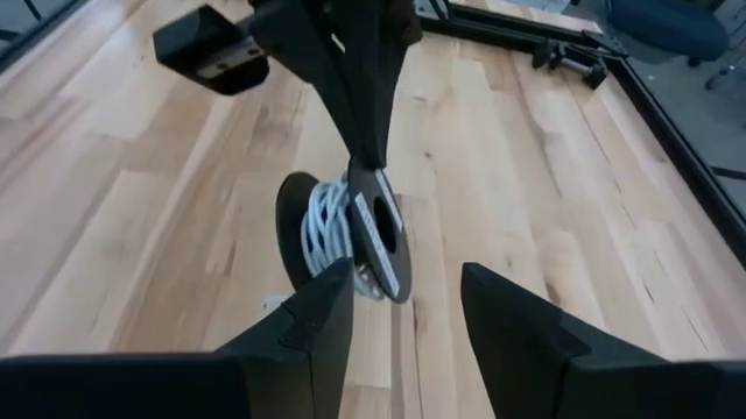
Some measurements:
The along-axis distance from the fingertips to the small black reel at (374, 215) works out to 2.0 in.
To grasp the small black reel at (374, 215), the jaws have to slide left.
